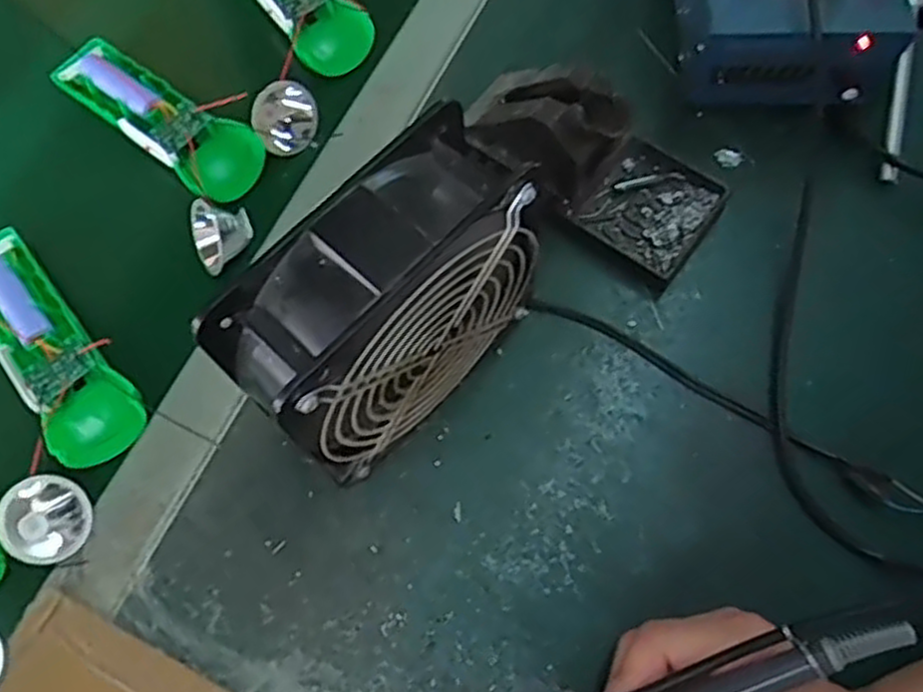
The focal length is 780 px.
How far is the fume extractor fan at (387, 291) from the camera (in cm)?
36.5
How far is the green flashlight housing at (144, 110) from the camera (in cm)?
49.3
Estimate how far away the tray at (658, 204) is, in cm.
45.8
